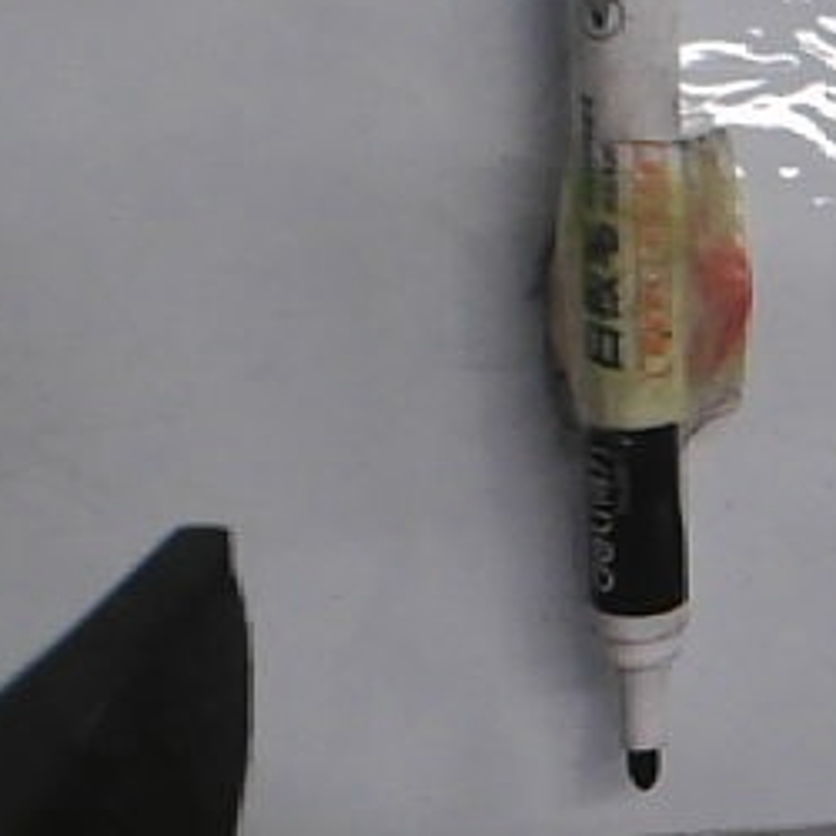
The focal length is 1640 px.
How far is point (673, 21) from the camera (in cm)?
22.4
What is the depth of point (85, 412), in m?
0.251
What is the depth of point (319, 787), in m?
0.260
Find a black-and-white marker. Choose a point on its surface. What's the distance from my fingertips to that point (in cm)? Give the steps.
Where the fingertips would meet: at (615, 649), depth ~ 11.6 cm
Black-and-white marker: at (630, 326), depth ~ 22.8 cm
Forward = object depth - fingertip depth = 22.8 - 11.6 = 11.2 cm
Right of the fingertips ~ 0.2 cm
Down from the fingertips ~ -1.3 cm
Distance = sqrt(forward**2 + right**2 + down**2) = sqrt(11.2**2 + 0.2**2 + (-1.3)**2) = 11.3 cm
